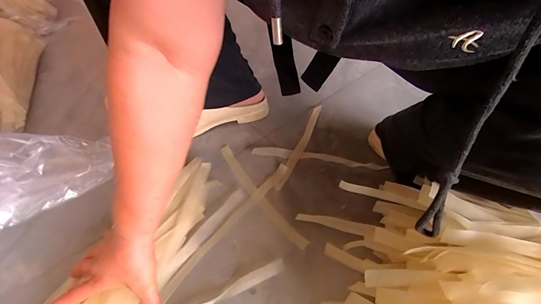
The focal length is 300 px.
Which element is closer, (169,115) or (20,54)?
(169,115)

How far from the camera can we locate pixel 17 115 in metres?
0.615

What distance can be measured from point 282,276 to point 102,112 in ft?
1.801

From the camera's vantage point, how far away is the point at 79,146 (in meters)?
0.517

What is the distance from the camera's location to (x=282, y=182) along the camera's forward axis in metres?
0.529

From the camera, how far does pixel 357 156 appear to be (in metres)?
0.564

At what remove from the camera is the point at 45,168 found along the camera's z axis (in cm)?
50.1

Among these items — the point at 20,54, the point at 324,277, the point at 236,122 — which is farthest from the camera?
the point at 20,54

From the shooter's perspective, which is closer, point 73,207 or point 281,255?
point 281,255

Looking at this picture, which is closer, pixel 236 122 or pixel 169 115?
pixel 169 115

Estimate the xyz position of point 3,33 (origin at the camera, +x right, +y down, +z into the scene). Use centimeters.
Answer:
(-60.0, -26.8, 71.6)

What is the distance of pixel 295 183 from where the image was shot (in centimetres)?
52.8

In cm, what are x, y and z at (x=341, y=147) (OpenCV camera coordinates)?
(14.3, -0.8, 58.2)

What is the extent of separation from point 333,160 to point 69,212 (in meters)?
0.466

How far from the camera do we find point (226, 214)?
49.3 cm

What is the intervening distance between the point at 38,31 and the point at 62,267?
0.775 meters

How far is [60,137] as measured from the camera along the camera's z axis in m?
0.506

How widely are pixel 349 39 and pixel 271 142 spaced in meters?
0.395

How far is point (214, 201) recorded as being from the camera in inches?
20.03

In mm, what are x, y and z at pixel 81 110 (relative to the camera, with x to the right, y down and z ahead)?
(-427, -93, 707)

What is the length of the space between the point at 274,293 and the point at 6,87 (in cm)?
64.5

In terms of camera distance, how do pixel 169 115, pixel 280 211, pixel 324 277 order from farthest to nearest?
1. pixel 280 211
2. pixel 324 277
3. pixel 169 115

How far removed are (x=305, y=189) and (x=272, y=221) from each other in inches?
3.25
